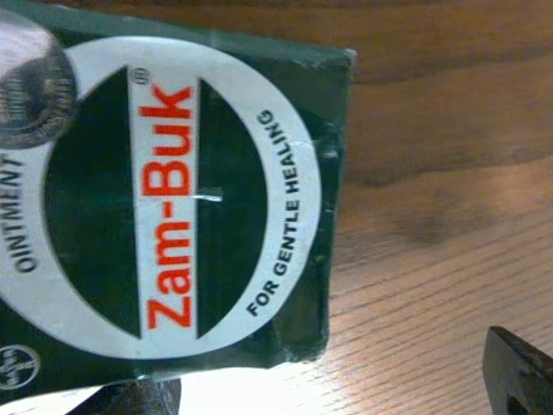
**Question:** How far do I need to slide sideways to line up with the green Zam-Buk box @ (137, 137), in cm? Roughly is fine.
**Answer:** 3 left

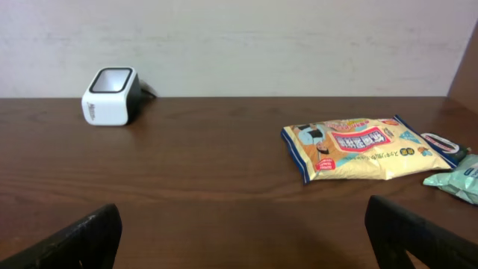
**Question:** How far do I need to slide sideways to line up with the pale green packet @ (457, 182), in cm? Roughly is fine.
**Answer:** 29 right

